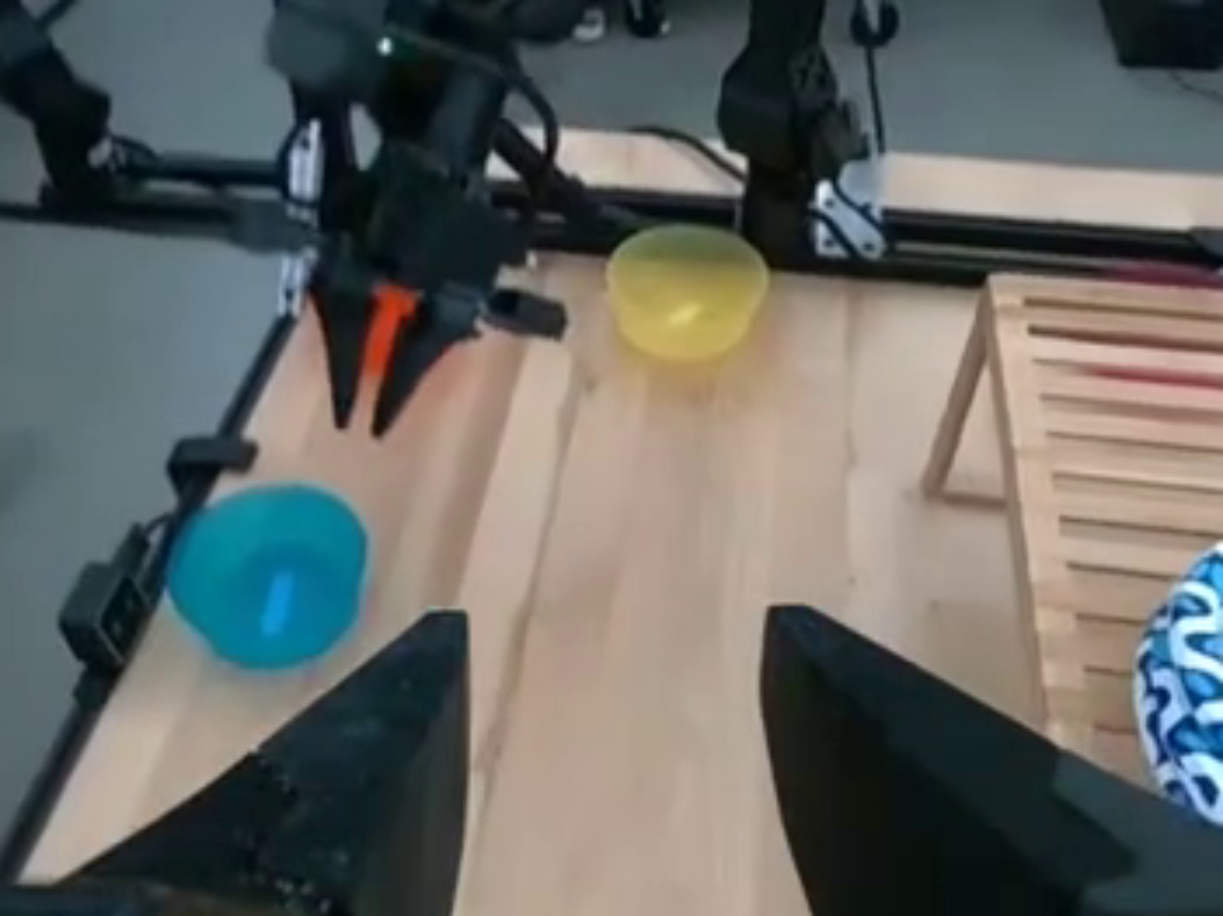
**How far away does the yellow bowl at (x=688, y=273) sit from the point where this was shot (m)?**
0.841

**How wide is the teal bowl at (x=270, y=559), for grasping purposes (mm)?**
113

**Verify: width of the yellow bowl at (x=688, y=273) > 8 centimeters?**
yes

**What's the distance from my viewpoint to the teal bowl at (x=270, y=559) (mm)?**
689

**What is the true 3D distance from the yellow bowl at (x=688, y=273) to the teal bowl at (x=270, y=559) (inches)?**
14.8

